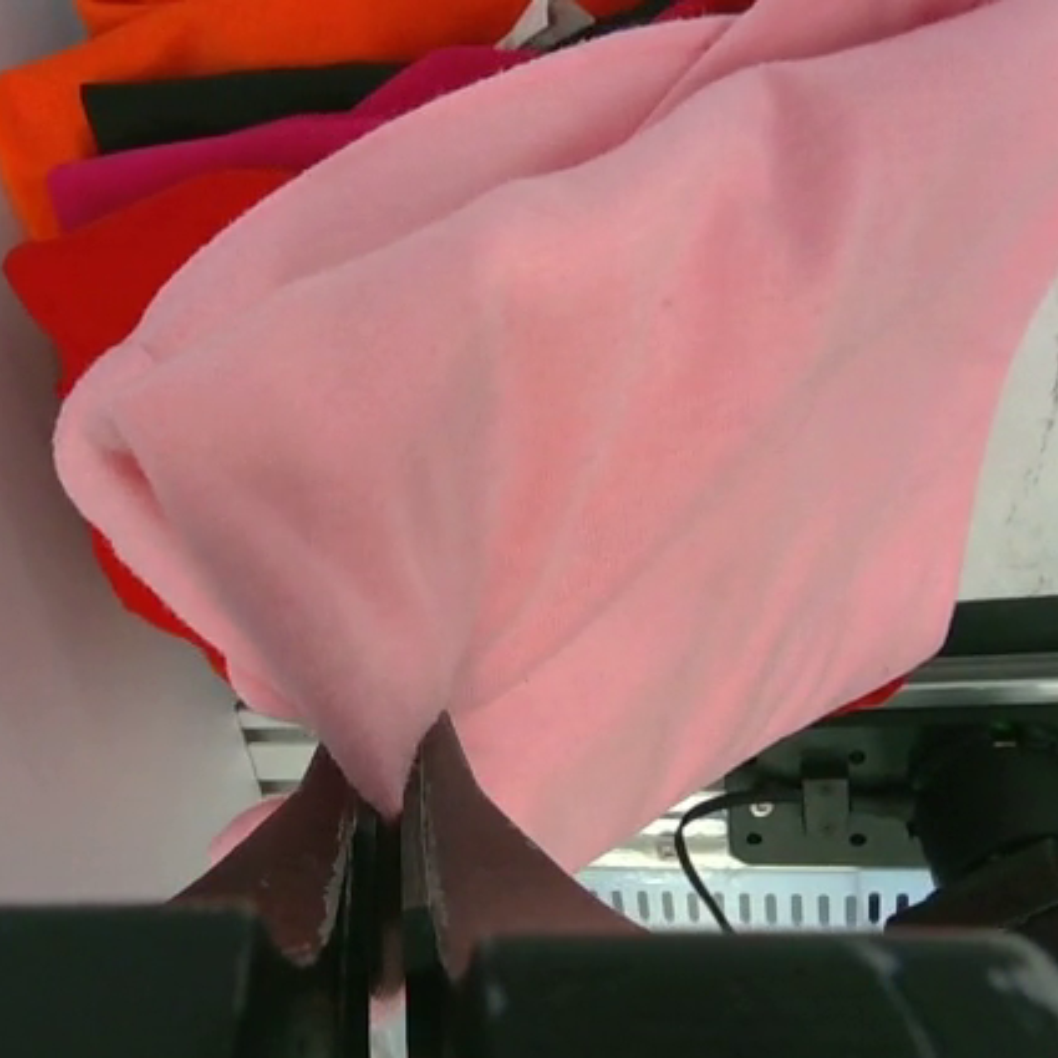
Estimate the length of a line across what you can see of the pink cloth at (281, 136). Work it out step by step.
Actual size: about 13.9 cm
Endpoints: (56, 206), (503, 68)
Size in the image = sqrt((503 - 56)^2 + (206 - 68)^2) = 468 px
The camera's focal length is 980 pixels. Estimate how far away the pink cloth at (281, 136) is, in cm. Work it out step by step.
Depth = focal length * actual size / size in the image = 980 * 13.9 / 468 = 29.1 cm
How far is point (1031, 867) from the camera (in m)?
0.271
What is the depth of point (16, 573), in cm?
32.5
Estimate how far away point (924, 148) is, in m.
0.166
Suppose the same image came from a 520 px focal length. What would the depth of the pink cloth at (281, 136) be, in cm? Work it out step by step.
Depth = focal length * actual size / size in the image = 520 * 13.9 / 468 = 15.4 cm
